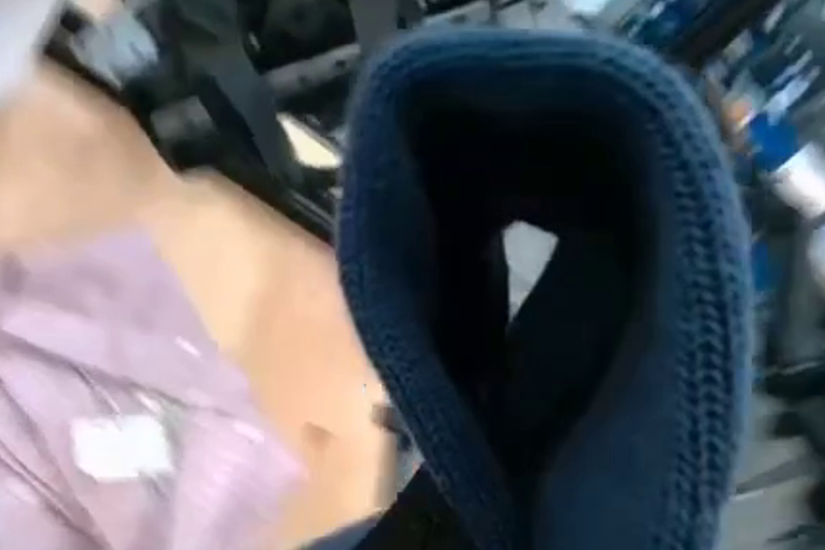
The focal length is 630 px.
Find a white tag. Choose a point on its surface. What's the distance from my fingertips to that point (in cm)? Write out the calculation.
Where the fingertips would meet: at (490, 445), depth ≈ 11.0 cm
White tag: at (122, 446), depth ≈ 41.0 cm
Forward = object depth - fingertip depth = 41.0 - 11.0 = 30.0 cm
Right of the fingertips ≈ -21.5 cm
Down from the fingertips ≈ 5.4 cm
Distance = √(forward² + right² + down²) = √(30.0² + (-21.5)² + 5.4²) = 37.3 cm
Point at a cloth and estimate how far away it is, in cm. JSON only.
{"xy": [24, 352], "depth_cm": 39.0}
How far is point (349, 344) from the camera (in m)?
0.690
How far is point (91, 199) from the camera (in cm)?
55.2
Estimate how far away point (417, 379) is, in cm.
6.6
